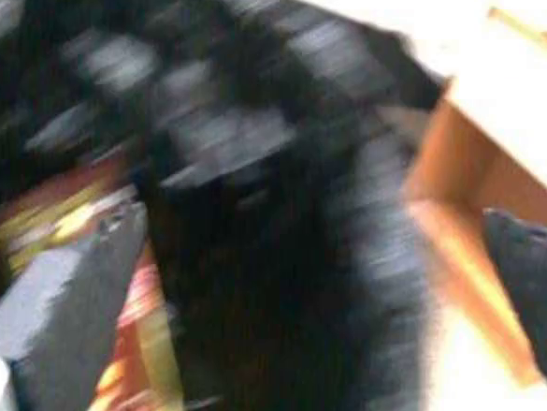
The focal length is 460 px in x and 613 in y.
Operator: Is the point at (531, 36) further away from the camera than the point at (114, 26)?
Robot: Yes.
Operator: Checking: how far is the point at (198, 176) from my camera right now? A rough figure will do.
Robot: 239 mm.
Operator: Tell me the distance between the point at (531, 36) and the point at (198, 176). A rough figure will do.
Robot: 838 mm.
